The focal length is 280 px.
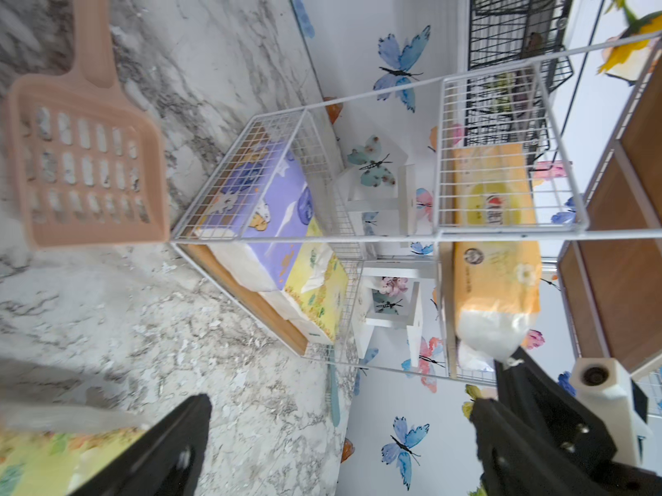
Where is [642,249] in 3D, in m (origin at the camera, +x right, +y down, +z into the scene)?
(0.279, 0.001, 0.238)

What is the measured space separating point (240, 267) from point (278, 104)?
255mm

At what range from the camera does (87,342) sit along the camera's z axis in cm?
20.8

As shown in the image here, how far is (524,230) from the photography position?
0.15 m

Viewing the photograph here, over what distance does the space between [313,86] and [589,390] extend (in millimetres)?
545

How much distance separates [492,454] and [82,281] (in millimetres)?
261

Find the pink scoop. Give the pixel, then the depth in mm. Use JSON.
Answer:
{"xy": [81, 164], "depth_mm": 203}

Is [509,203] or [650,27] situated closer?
[509,203]

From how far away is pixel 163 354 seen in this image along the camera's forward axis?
0.26 meters

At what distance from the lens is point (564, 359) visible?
27.22 inches

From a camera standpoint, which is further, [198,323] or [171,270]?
[198,323]

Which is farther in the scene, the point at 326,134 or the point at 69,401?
the point at 326,134

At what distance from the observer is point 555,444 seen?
16.5cm

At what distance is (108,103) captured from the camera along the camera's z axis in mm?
200

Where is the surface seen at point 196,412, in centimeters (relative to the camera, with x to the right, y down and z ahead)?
(-4.3, 5.0, 9.0)

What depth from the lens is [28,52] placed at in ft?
0.59

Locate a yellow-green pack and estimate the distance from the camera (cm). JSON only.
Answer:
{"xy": [317, 296], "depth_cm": 40.3}

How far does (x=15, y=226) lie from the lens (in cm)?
17.6

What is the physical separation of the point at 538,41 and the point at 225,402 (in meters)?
0.63
